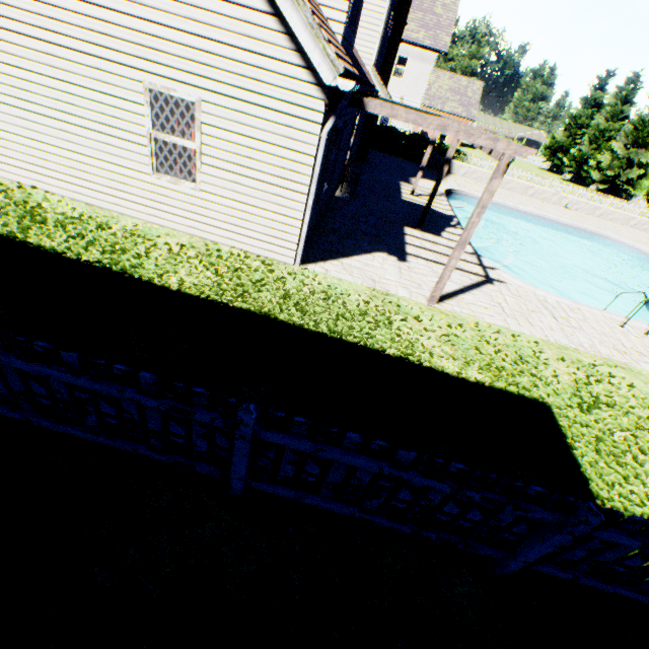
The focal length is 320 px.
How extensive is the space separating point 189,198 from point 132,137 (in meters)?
1.37

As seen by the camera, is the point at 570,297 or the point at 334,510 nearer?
the point at 334,510

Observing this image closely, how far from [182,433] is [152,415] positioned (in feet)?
0.95

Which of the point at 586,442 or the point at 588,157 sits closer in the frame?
the point at 586,442

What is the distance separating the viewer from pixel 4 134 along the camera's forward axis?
6.44 metres

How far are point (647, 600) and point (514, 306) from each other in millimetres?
6106

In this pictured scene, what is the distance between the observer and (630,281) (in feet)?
61.5

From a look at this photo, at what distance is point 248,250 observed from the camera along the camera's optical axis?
698cm

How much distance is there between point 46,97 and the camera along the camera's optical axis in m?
5.92

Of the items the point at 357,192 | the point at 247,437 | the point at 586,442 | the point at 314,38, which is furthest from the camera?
the point at 357,192

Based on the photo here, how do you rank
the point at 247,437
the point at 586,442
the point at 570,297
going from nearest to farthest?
the point at 247,437
the point at 586,442
the point at 570,297

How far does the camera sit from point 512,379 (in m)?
5.75

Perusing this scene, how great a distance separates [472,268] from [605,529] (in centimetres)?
794

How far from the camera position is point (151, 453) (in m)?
3.01

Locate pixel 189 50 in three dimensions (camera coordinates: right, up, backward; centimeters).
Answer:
(-215, 435, -515)

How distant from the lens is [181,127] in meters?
6.16

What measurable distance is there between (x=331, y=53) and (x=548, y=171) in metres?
57.9

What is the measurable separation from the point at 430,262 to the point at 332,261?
3129mm

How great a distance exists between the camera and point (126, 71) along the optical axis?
17.9ft

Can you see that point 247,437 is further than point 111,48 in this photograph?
No

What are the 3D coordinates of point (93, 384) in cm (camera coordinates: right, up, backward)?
(-181, -47, -254)

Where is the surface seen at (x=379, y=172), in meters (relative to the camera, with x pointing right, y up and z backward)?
(2.95, 8.10, -17.33)

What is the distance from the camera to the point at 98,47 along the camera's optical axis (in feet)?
17.5
